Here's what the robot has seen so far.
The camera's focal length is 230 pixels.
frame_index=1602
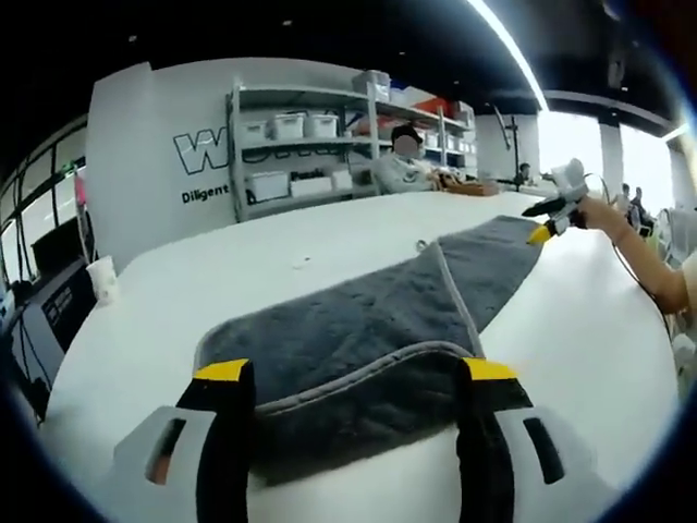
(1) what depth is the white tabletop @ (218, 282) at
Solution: Looks like 33.3 cm.
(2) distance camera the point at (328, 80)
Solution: About 243.2 cm from the camera.
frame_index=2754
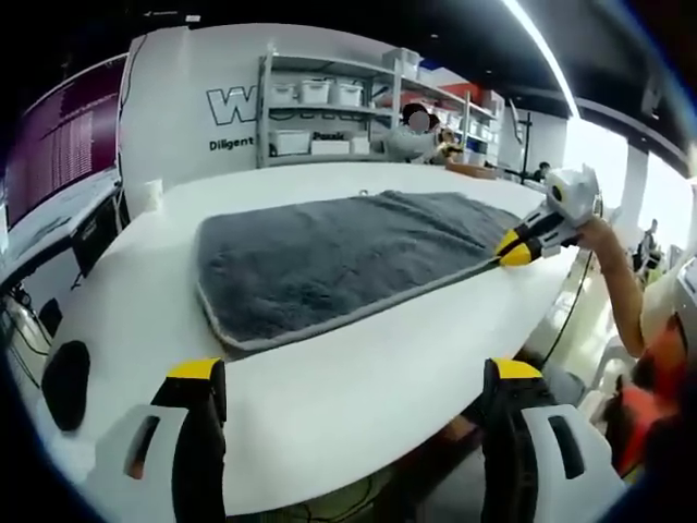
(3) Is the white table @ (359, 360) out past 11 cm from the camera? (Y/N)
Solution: Y.
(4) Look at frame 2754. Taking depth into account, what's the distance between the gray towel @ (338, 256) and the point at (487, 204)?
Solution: About 53.8 cm.
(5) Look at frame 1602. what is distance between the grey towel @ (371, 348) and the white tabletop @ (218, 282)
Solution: 29.1 cm
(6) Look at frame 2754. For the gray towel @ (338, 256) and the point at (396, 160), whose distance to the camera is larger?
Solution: The farther one is the point at (396, 160).
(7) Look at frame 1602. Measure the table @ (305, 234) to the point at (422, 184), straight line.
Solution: 128.3 cm
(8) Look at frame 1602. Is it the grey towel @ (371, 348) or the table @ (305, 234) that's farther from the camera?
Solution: The table is more distant.
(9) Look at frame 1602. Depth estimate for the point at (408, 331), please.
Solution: Its depth is about 17.8 cm.
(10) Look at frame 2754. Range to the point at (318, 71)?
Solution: Around 212.4 cm.
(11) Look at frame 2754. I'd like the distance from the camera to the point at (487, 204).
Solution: Roughly 58.1 cm from the viewpoint.
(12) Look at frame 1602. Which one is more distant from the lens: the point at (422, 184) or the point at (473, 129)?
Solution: The farther one is the point at (473, 129).
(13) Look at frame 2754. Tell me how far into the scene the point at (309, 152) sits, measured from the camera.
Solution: Depth: 233.2 cm.
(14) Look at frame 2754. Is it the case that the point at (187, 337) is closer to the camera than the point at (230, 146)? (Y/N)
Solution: Y.
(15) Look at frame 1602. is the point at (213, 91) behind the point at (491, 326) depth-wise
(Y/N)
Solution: Y.
